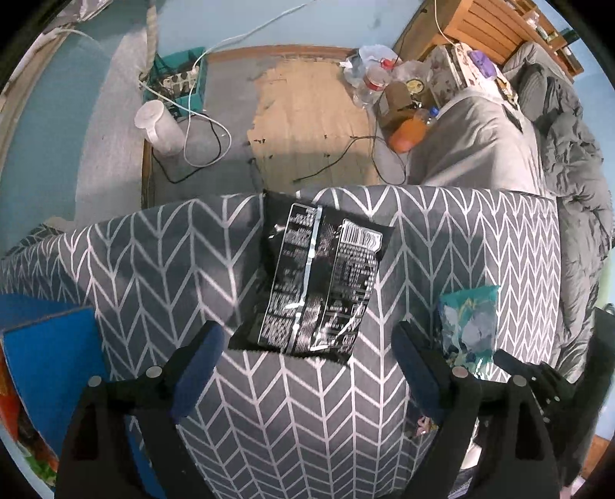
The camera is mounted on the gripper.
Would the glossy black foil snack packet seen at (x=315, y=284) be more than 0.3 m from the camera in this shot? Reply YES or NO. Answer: NO
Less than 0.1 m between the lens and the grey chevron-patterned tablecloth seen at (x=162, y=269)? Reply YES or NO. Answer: NO
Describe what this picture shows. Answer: A gripper's black jaws hang over a grey chevron-patterned cloth holding a black packet and a teal packet, with a white mug, cables and assorted clutter beyond it.
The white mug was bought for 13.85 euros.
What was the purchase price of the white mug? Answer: 13.85 euros
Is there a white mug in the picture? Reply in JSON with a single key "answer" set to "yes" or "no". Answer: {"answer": "yes"}
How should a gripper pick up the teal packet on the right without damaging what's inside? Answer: Pinch it gently by an edge
